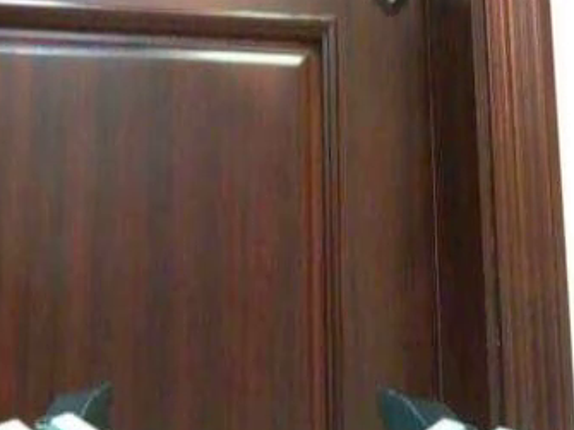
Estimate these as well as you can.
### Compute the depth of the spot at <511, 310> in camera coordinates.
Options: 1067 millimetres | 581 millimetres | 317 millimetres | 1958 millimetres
581 millimetres

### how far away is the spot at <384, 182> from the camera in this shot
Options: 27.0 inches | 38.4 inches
27.0 inches

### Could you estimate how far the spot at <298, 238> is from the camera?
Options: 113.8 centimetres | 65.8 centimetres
65.8 centimetres

